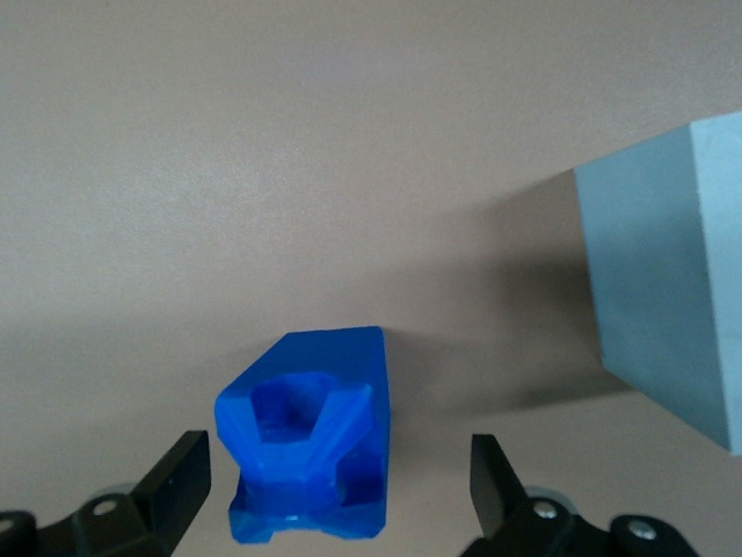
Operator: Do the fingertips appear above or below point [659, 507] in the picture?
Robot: above
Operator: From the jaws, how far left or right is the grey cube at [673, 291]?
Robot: right 4.0 in
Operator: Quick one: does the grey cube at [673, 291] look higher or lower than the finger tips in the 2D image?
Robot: higher
